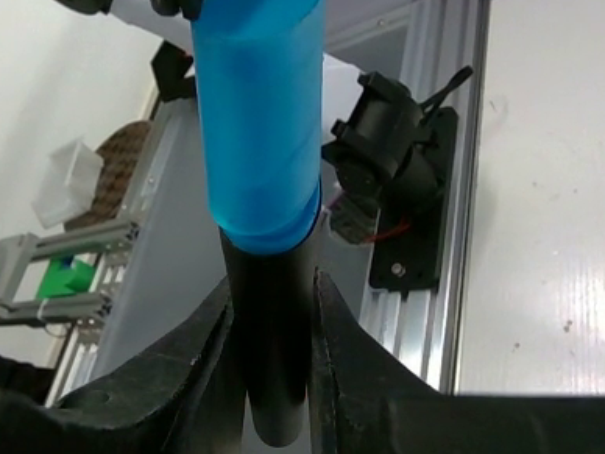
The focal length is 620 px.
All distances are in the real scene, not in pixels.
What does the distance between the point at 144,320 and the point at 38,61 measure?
1.938 meters

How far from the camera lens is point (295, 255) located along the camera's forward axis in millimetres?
104

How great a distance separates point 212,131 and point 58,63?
262.5cm

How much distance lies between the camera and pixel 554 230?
50.2cm

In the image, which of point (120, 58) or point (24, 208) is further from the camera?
point (120, 58)

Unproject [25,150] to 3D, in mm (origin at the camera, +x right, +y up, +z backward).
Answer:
(-1020, 282, -2235)

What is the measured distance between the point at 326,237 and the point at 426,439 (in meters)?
0.632

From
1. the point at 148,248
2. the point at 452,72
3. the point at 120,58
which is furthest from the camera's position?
the point at 120,58

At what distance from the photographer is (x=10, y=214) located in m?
2.125

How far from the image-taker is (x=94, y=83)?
99.84 inches

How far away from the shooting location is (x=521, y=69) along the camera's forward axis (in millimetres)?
607

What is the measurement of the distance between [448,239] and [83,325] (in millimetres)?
562

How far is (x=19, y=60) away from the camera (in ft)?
7.591

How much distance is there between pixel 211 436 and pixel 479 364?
44.0cm

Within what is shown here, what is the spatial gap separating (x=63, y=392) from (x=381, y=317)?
1.655ft

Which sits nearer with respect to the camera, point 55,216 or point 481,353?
point 481,353

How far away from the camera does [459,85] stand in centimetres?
61.6

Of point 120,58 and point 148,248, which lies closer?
point 148,248

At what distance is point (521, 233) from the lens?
52.1cm

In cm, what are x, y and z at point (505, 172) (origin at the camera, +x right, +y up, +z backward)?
(18.7, 5.0, -56.0)

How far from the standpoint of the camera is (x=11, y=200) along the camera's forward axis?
2142 millimetres

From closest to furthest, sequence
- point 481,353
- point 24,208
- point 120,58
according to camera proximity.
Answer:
point 481,353, point 24,208, point 120,58

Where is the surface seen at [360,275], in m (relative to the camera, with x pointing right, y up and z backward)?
(0.058, -0.048, -0.611)
